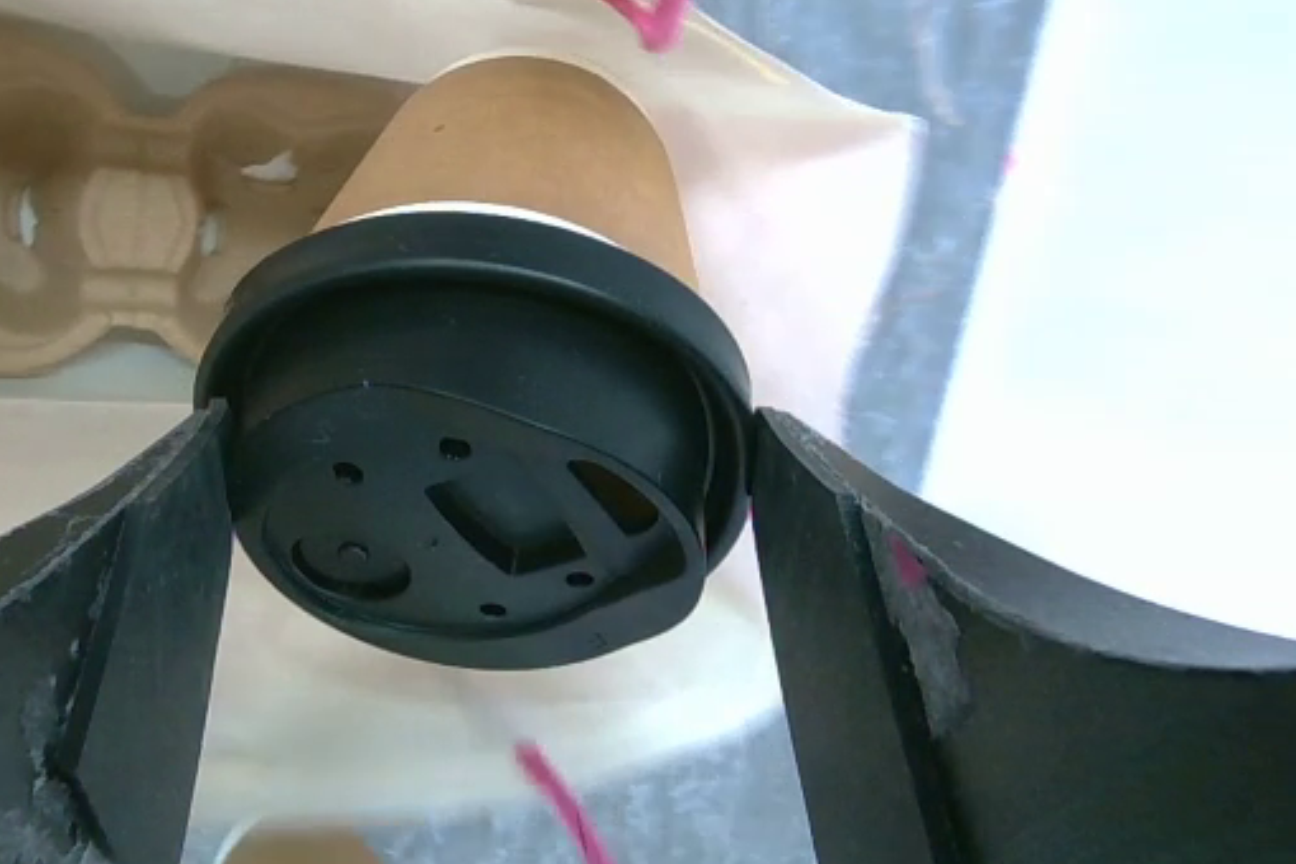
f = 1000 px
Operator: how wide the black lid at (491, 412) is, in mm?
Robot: 71 mm
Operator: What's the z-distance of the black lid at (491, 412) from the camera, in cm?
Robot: 12 cm
